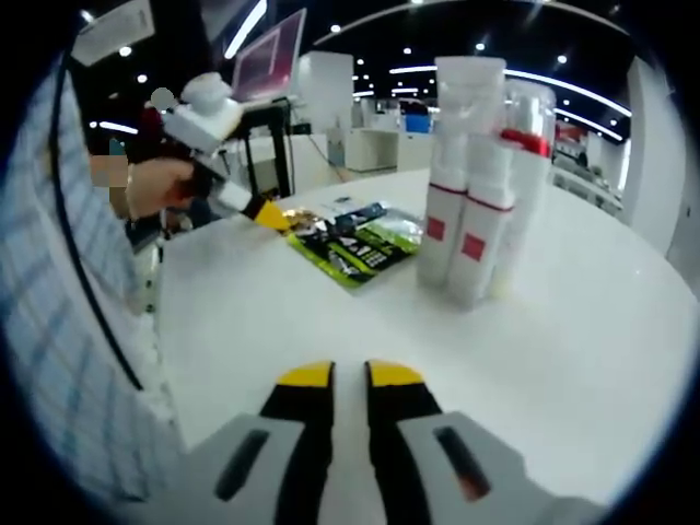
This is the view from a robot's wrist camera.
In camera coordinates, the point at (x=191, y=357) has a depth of 12.4 centimeters.
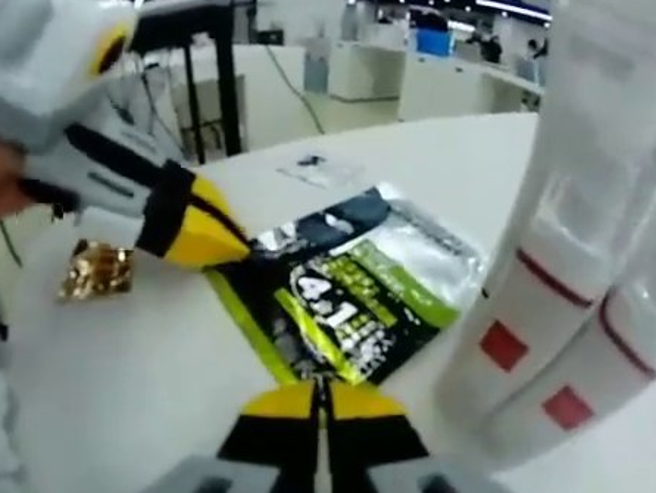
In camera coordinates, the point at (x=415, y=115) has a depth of 253.1 centimeters.
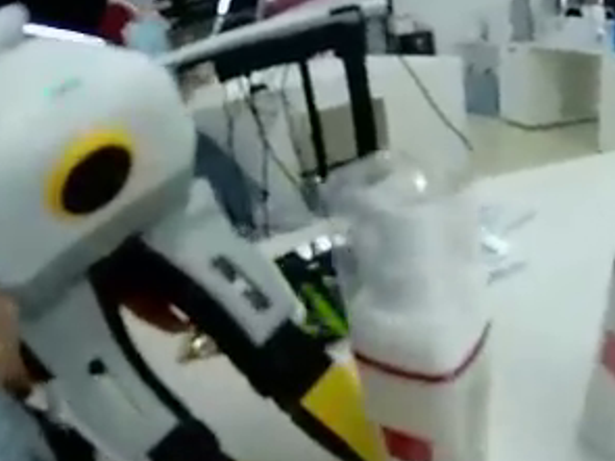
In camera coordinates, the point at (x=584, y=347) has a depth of 18.2 centimeters.
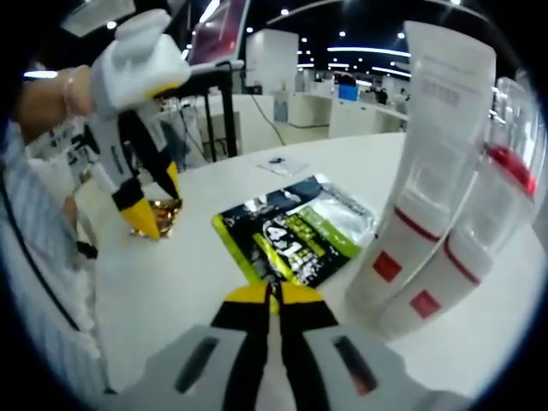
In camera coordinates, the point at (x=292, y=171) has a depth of 27.2 centimeters.
